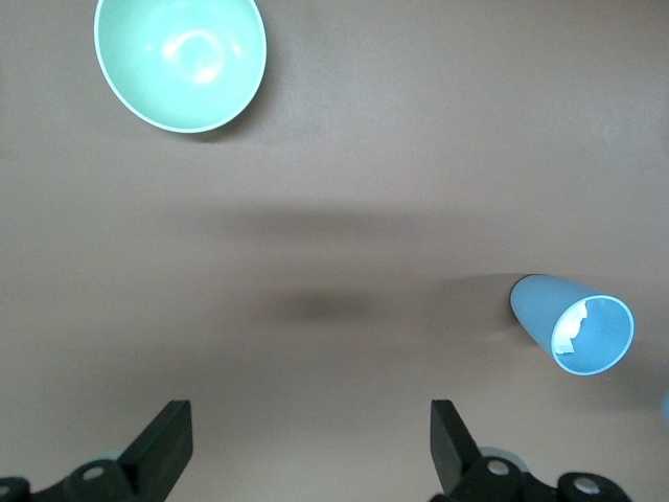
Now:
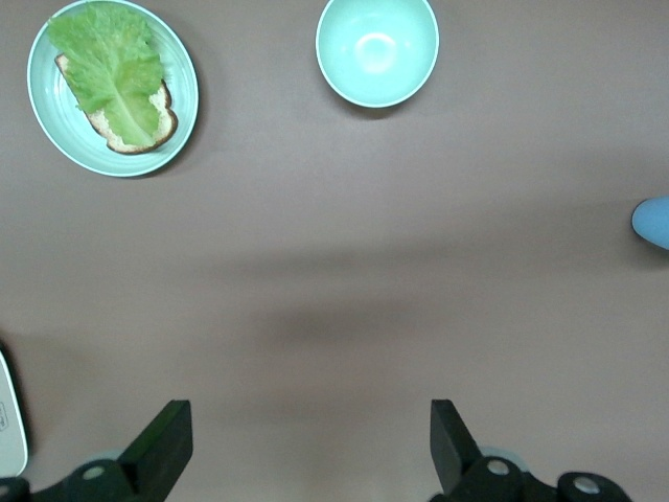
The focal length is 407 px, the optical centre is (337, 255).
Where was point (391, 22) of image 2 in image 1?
[217, 17]
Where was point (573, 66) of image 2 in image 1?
[456, 102]
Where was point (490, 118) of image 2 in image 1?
[351, 156]
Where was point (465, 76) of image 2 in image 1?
[321, 99]
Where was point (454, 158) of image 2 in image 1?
[303, 200]
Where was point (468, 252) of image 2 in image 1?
[318, 314]
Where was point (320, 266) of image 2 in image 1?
[131, 317]
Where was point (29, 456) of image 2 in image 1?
out of view
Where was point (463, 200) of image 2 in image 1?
[313, 252]
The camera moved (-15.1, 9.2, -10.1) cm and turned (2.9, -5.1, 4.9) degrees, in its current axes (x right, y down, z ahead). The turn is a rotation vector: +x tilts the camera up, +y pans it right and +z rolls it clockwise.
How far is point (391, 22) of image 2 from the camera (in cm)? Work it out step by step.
Match in image 1: (217, 17)
Lens distortion: small
Without the rotation = (217, 17) rotated by (-2.9, 5.1, -4.9) degrees = (240, 58)
Parallax in x = 240 - 391 = -151 px
Pixels from centre = 240 - 337 = -97 px
Depth = (focal length * move right - pixels from centre * move ahead) / parallax = (407 * (-15.1) - (-97) * (-10.1)) / (-151) = (-6145.7 - 979.7) / (-151) = -7125.4 / (-151) = 47.2 cm
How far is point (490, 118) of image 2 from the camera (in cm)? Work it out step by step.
Match in image 1: (351, 156)
Lens distortion: small
Without the rotation = (351, 156) rotated by (-2.9, 5.1, -4.9) degrees = (379, 175)
Parallax in x = 379 - 490 = -111 px
Pixels from centre = 379 - 337 = 42 px
Depth = (focal length * move right - pixels from centre * move ahead) / parallax = (407 * (-15.1) - 42 * (-10.1)) / (-111) = (-6145.7 - (-424.2)) / (-111) = -5721.5 / (-111) = 51.5 cm
